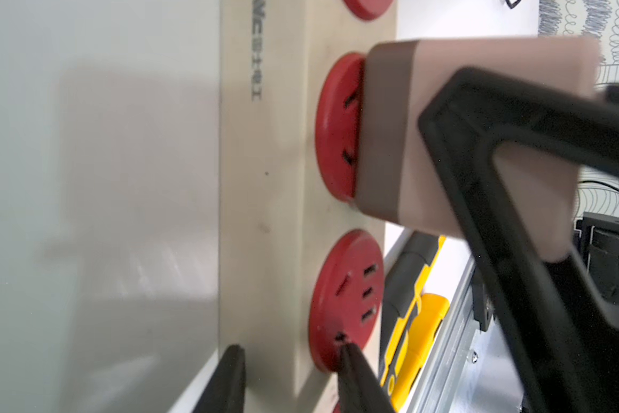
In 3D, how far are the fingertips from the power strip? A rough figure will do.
79 mm

